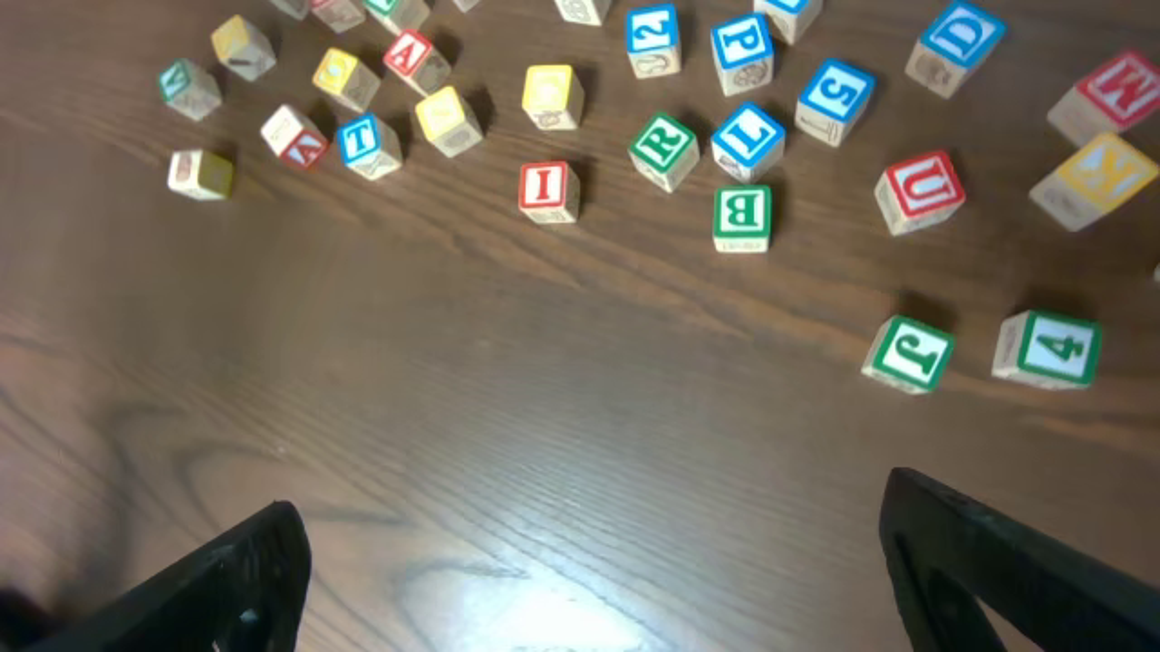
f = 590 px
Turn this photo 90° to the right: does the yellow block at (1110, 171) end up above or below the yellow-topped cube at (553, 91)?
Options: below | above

below

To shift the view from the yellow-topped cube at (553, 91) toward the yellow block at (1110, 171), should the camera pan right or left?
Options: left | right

right

